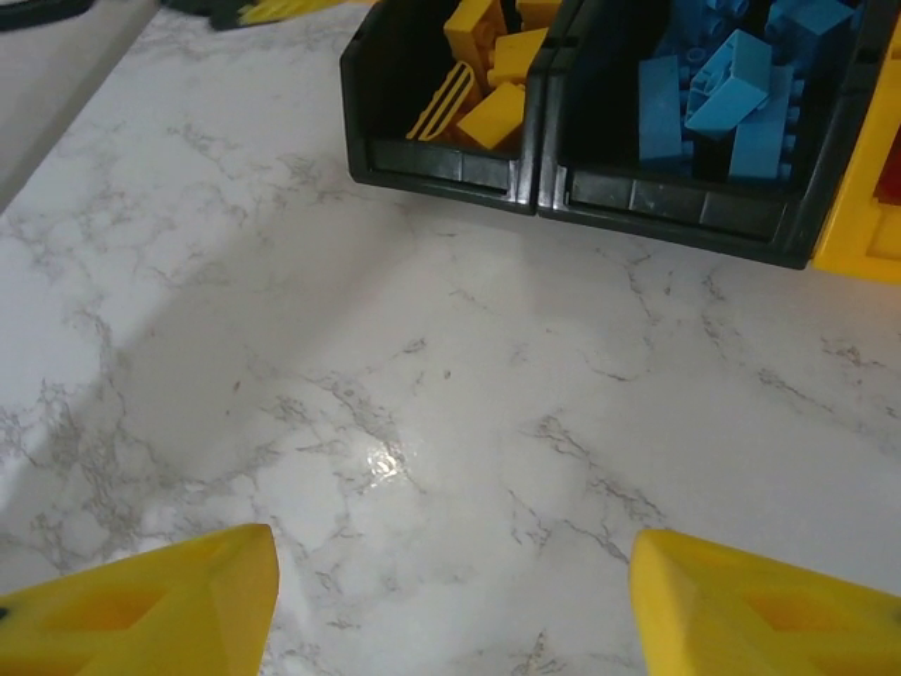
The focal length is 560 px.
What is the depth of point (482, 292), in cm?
30.1
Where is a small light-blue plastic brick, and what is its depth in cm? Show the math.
Position in the image: (665, 151)
Edge pixels: (639, 114), (682, 114)
Apparent size = 682 - 639 = 43 px
Real size ≈ 1.9 cm
Distance from the camera = focal length * real size / apparent size = 560 * 1.9 / 43 = 24.7 cm
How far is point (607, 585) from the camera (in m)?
0.226
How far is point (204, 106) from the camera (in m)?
0.466
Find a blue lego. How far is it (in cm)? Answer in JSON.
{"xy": [729, 85], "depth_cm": 23.6}
